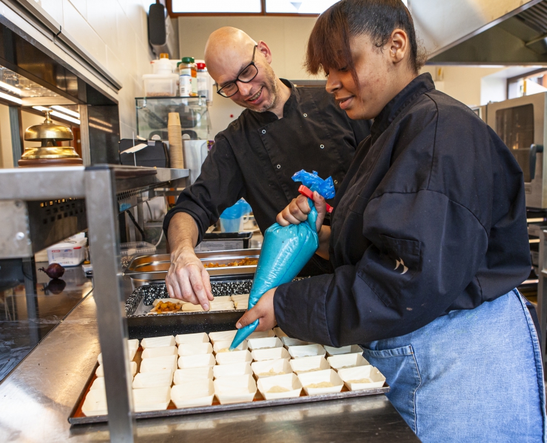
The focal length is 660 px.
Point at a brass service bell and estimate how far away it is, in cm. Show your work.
Pixel: (49, 146)
Endpoints: (24, 138), (81, 159)
Size in the image = √((81 − 24)² + (159 − 138)²) = 61 px
Actual size ≈ 12.0 cm
Distance = focal length × actual size ÷ size in the image = 660 × 12.0 ÷ 61 = 129.8 cm
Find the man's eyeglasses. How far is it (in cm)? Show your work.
Pixel: (240, 78)
Endpoints: (223, 96), (256, 45)
Size in the image = √((256 − 223)² + (96 − 45)²) = 61 px
Actual size ≈ 17.0 cm
Distance = focal length × actual size ÷ size in the image = 660 × 17.0 ÷ 61 = 183.9 cm
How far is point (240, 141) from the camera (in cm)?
193.8
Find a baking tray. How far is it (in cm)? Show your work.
Pixel: (215, 405)
Endpoints: (73, 407), (389, 389)
Size in the image = √((389 − 73)² + (407 − 389)²) = 317 px
Actual size ≈ 55.9 cm
Distance = focal length × actual size ÷ size in the image = 660 × 55.9 ÷ 317 = 116.4 cm
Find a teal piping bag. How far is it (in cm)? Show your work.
Pixel: (284, 252)
Endpoints: (232, 349), (329, 177)
Size in the image = √((329 − 232)² + (349 − 177)²) = 197 px
Actual size ≈ 41.5 cm
Distance = focal length × actual size ÷ size in the image = 660 × 41.5 ÷ 197 = 139.0 cm
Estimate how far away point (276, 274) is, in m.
1.371
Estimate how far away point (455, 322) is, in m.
1.281
